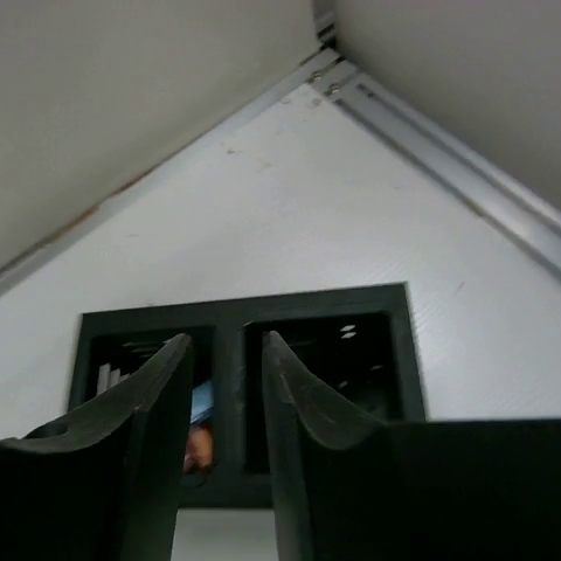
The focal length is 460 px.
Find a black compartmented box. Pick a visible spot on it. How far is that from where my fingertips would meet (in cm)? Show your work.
Where the fingertips would meet: at (228, 343), depth ≈ 14.9 cm
Black compartmented box: at (352, 333), depth ≈ 24.1 cm
Forward = object depth − fingertip depth = 24.1 − 14.9 = 9.2 cm
Right of the fingertips ≈ 6.1 cm
Down from the fingertips ≈ 0.7 cm
Straight-line distance = √(forward² + right² + down²) = √(9.2² + 6.1² + 0.7²) = 11.1 cm
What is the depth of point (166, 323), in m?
0.255
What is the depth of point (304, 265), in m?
0.394
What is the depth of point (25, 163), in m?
0.424
